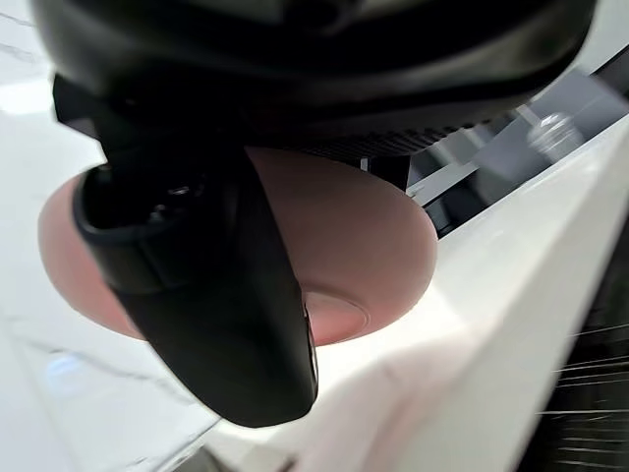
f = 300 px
The 3D distance between pixel (295, 219) and pixel (334, 286) comes to 2.3 cm.
Pixel (233, 383) appears at a camera distance of 6.6 cm.
Taking depth into account, pixel (55, 382) and pixel (48, 453) are 10.7 cm apart.
A string stretched from pixel (253, 260) to pixel (406, 153) would measure 4.8 cm.
Pixel (55, 382) lies at roughly 49.1 cm from the camera.
